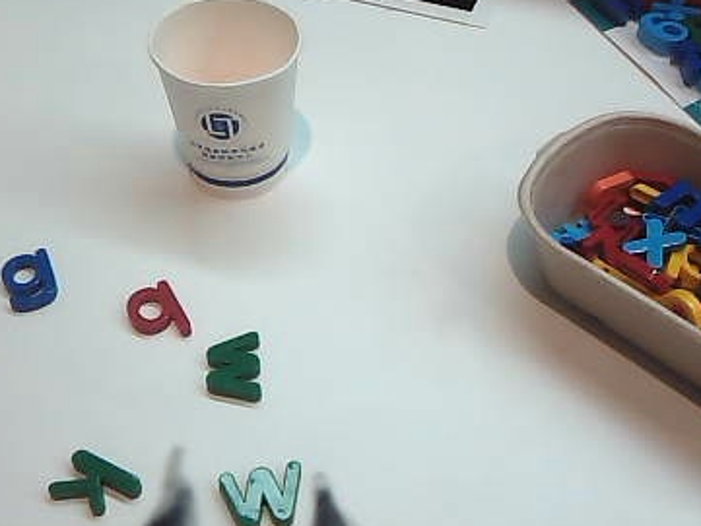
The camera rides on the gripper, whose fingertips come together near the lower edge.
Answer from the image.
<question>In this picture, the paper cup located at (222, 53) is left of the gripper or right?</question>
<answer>Left.</answer>
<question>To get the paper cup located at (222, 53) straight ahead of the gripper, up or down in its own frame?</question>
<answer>Down.</answer>
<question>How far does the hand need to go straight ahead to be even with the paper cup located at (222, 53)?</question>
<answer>0.36 meters.</answer>
